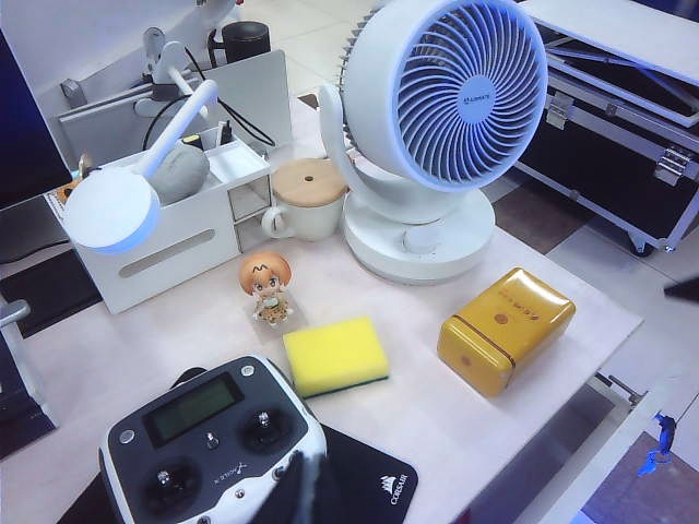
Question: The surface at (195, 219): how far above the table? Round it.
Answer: roughly 0.09 m

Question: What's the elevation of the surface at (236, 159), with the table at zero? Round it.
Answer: roughly 0.12 m

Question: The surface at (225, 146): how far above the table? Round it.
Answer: roughly 0.12 m

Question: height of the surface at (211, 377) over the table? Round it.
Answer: roughly 0.05 m

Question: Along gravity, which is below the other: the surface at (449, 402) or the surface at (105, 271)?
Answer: the surface at (449, 402)

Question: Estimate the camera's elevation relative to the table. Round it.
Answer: roughly 0.48 m

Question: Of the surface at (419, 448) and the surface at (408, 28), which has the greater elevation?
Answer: the surface at (408, 28)

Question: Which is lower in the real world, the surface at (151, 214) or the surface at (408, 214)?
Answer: the surface at (408, 214)

